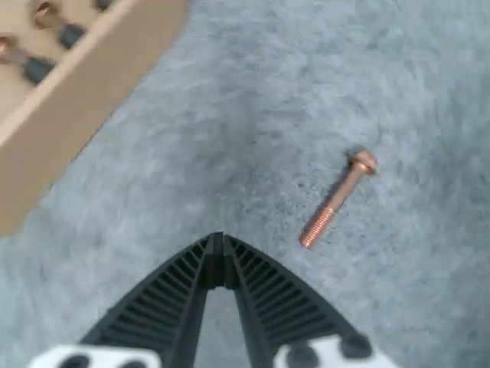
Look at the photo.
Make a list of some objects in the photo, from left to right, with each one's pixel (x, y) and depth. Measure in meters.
1. copper bolt: [8, 47], 0.228 m
2. cardboard box: [44, 126], 0.180 m
3. copper bolt: [46, 14], 0.232 m
4. copper bolt: [363, 162], 0.229 m

